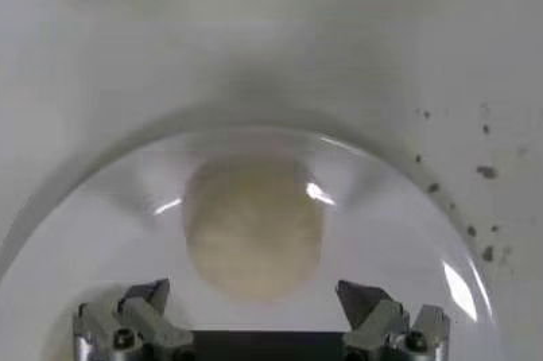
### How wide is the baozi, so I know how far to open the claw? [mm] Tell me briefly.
To fit around the baozi, the fingers should spread 86 millimetres.

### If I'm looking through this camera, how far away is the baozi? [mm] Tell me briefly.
Along the camera's viewing axis, the baozi is 272 millimetres out.

